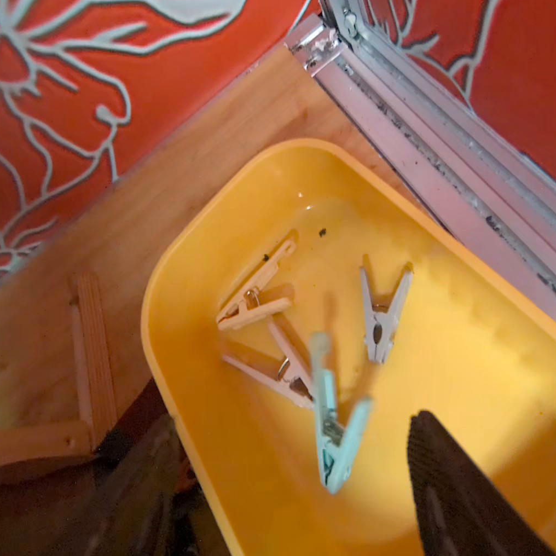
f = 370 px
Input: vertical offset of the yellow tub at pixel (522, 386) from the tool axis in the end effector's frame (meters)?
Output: Down by 0.068 m.
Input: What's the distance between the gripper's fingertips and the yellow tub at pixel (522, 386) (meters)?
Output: About 0.153 m.
